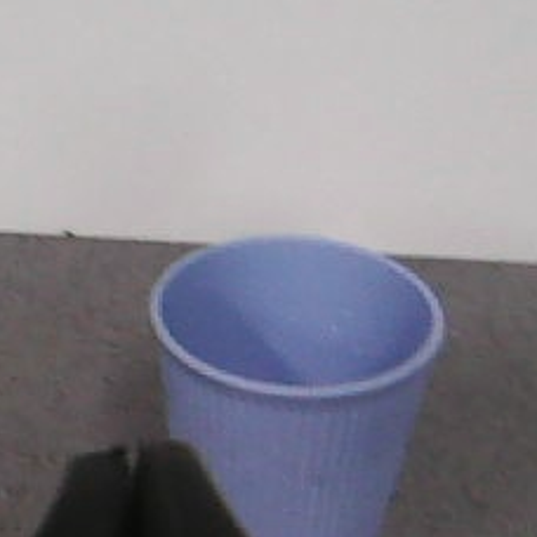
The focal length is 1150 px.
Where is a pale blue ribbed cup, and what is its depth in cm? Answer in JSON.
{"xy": [302, 340], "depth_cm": 37.0}
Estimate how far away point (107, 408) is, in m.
0.459
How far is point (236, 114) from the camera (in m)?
0.549
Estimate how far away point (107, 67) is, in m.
0.544
